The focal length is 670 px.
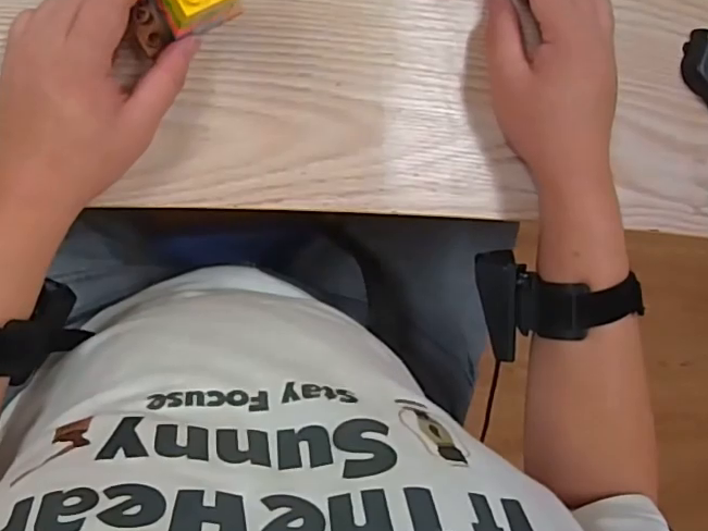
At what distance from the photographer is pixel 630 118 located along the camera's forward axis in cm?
45.2

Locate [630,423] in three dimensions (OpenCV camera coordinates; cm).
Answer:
(17.9, 9.3, 39.0)

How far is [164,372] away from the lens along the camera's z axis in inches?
12.60

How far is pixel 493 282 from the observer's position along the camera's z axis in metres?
0.44

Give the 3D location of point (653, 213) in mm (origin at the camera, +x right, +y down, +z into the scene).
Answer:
(227, -40, 465)

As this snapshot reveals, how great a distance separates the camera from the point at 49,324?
0.37 meters

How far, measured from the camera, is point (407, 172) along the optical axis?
1.372ft

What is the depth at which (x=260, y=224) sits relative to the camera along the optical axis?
641 millimetres

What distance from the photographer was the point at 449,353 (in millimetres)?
583

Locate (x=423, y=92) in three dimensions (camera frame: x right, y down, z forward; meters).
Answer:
(0.047, -0.107, 0.414)

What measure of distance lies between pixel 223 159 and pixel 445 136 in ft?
0.46

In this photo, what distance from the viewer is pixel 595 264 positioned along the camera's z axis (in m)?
0.39

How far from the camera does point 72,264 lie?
0.52m
